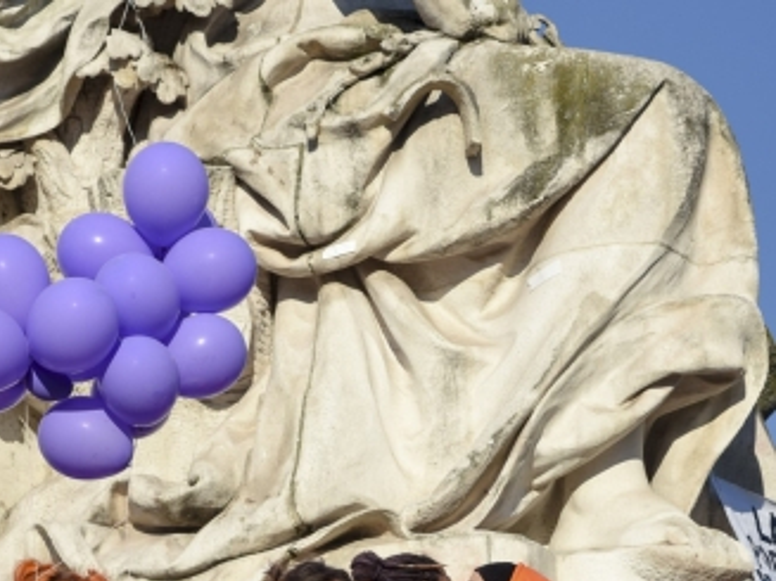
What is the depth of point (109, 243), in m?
15.805
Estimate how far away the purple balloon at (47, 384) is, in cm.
1571.1
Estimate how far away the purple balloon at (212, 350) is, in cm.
1579.7
